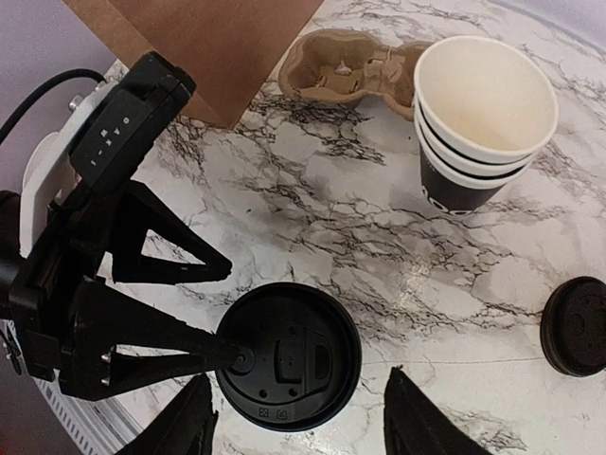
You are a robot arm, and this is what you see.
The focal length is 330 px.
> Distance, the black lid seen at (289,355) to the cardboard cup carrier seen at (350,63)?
12 in
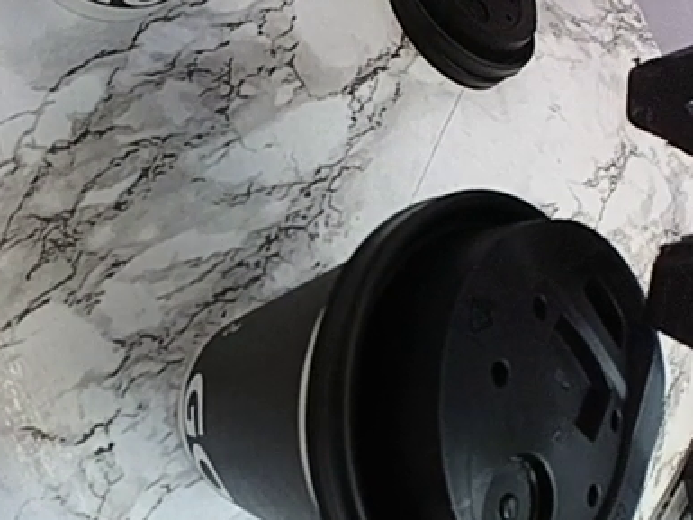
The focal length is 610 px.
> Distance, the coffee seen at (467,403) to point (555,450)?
1 in
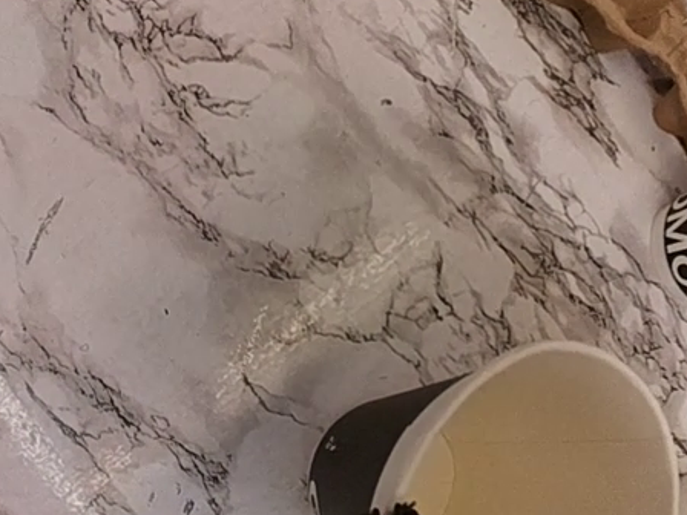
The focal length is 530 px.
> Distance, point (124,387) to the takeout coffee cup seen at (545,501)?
6 in
